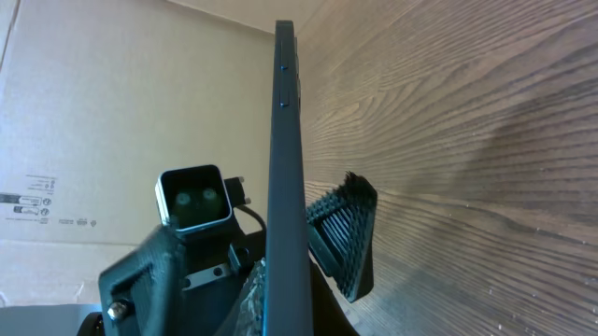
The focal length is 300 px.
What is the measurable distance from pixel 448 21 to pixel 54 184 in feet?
2.857

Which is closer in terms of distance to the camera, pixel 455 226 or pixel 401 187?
pixel 455 226

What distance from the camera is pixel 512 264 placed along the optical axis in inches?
8.20

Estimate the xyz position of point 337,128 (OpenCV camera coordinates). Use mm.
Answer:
(67, -63, 496)

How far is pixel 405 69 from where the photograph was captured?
348 millimetres

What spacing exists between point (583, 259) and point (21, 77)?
3.358 ft

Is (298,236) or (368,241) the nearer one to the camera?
(298,236)

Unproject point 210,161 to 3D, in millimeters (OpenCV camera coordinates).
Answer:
(-240, -16, 849)

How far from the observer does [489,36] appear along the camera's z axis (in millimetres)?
247

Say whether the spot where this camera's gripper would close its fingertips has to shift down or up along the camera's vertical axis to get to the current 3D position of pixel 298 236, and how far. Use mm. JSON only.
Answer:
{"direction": "up", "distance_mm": 19}

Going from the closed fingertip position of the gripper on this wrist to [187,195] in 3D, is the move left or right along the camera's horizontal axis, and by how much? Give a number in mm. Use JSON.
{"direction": "left", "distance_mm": 72}

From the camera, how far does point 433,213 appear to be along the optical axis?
28.3 cm

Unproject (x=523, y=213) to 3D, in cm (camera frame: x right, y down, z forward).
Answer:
(15.6, 3.2, 20.6)

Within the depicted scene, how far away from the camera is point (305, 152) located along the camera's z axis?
2.077 ft

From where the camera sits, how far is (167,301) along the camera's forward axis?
4.24 inches

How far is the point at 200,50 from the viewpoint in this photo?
84.0cm

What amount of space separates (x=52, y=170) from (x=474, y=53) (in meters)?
0.884

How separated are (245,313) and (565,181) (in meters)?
0.216

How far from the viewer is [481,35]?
10.02 inches

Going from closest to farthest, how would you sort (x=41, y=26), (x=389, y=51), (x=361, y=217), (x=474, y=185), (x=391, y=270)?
(x=361, y=217) < (x=474, y=185) < (x=391, y=270) < (x=389, y=51) < (x=41, y=26)

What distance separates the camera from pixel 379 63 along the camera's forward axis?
0.399m

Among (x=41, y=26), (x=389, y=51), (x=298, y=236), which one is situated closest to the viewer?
(x=298, y=236)

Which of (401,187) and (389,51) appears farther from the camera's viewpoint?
(389,51)

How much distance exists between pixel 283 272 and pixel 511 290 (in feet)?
0.716

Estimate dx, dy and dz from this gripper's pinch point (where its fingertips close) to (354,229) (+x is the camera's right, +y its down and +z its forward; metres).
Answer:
(0.032, 0.000, 0.073)

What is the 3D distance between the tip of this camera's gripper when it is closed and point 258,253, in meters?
0.097

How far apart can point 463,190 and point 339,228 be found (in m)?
0.138
